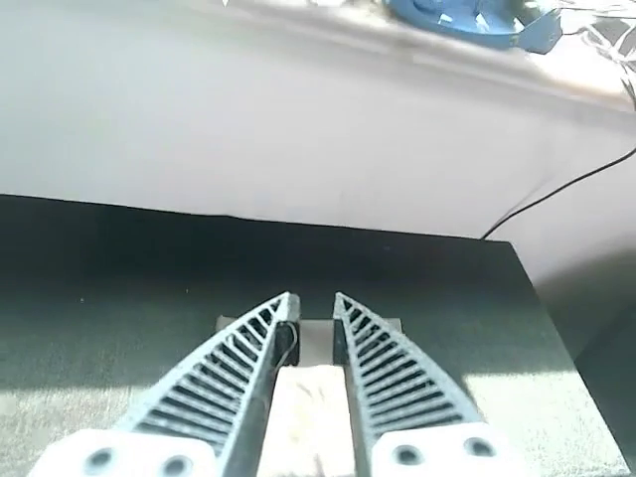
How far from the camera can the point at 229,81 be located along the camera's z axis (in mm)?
350

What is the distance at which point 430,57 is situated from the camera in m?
0.340

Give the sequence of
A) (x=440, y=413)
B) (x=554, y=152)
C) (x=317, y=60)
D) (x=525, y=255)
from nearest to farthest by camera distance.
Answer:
(x=440, y=413) < (x=317, y=60) < (x=554, y=152) < (x=525, y=255)

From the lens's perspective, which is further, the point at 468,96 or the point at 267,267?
the point at 267,267

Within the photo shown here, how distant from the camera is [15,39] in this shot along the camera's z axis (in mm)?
314

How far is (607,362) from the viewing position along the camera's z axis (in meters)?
0.690

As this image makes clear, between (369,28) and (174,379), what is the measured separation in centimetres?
28.6

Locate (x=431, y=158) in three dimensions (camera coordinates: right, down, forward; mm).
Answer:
(103, -80, 445)

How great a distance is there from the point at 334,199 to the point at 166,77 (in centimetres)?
21.2

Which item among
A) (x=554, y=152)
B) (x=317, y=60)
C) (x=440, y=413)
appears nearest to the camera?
(x=440, y=413)

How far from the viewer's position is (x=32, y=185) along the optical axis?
438 millimetres

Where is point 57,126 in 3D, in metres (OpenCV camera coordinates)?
(-0.229, -0.095, 0.381)

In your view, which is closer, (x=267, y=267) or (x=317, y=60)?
(x=317, y=60)

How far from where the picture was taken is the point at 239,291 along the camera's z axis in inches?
17.94

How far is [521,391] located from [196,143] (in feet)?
1.357

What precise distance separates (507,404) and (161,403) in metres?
0.454

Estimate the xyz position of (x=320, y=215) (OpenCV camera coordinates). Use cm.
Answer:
(-0.8, -2.7, 51.2)

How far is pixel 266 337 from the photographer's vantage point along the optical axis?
11.7 centimetres

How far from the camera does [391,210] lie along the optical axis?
51.4 centimetres

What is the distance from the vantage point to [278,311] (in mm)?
128

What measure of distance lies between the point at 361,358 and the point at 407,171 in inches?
14.70

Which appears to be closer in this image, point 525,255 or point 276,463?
point 276,463

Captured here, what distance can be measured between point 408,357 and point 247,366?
0.125 ft
